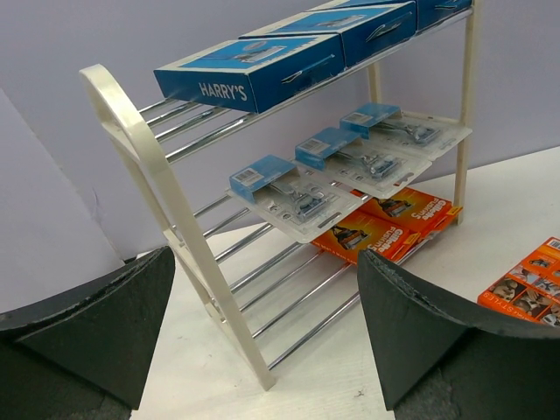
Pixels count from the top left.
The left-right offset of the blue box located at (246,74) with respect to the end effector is 23 millimeters to the left.
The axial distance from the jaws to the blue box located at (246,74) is 174 millimeters.
